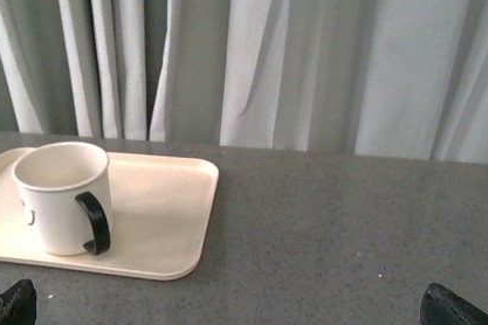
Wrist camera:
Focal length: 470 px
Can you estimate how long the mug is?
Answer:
0.123 m
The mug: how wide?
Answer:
0.085 m
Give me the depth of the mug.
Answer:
0.439 m
